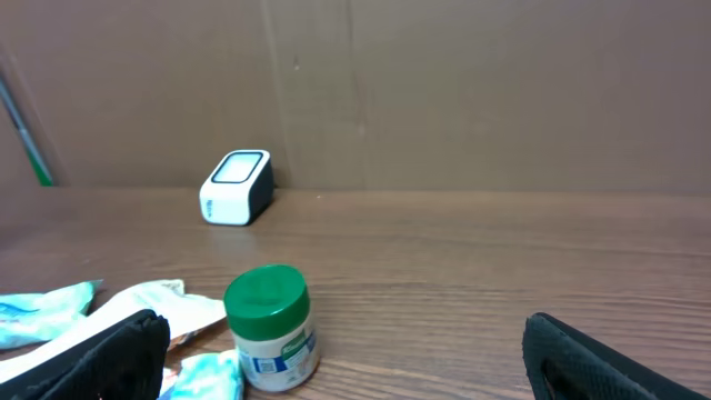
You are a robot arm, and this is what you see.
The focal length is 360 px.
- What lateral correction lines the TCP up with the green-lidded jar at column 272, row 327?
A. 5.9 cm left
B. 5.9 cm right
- A
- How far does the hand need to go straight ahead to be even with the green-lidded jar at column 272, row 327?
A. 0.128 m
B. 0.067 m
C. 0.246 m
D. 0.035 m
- A
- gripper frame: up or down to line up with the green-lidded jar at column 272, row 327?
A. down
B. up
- A
